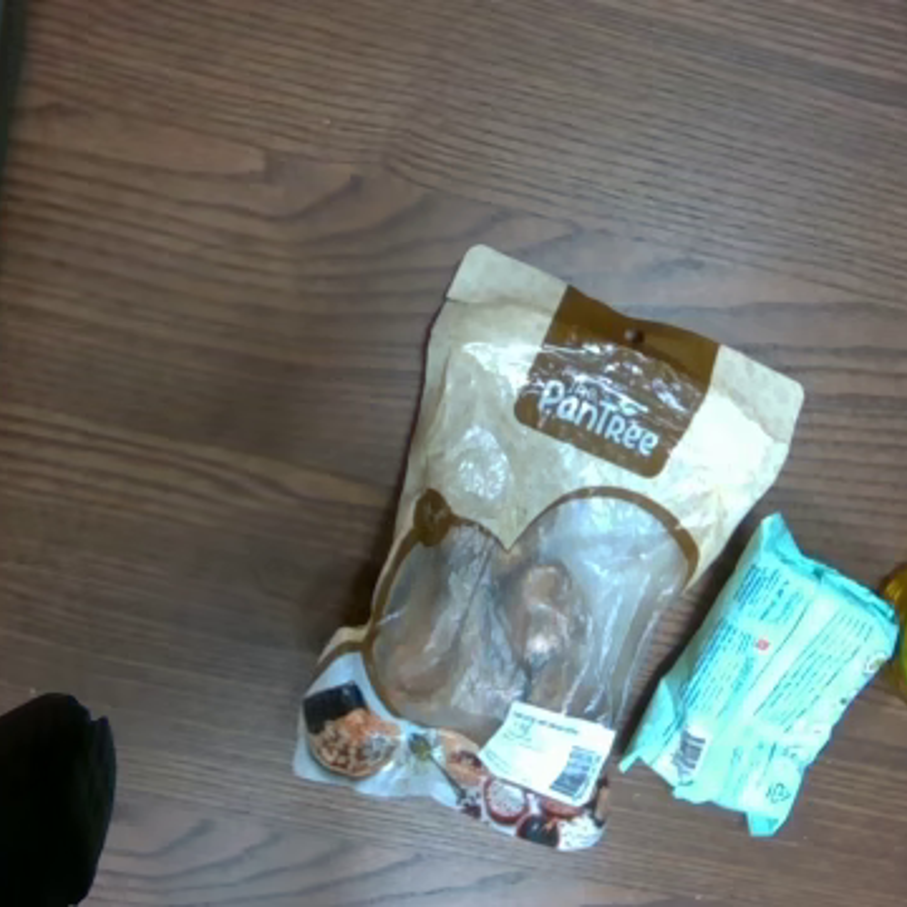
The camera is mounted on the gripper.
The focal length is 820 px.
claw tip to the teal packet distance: 27.3 cm.
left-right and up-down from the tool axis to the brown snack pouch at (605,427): Right by 4.4 cm, then down by 6.3 cm.
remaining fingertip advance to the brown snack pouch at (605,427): 23.2 cm.
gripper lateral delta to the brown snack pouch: Right by 4.4 cm.
